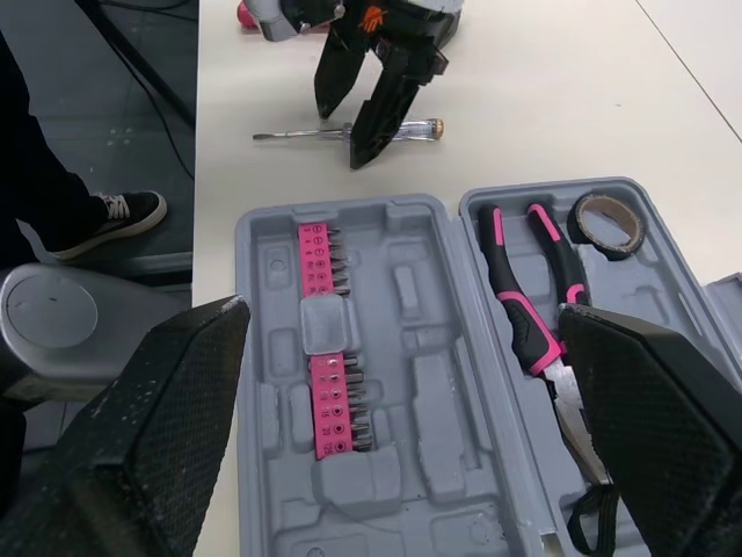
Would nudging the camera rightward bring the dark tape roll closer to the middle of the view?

Yes.

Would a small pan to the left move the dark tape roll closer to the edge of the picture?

Yes.

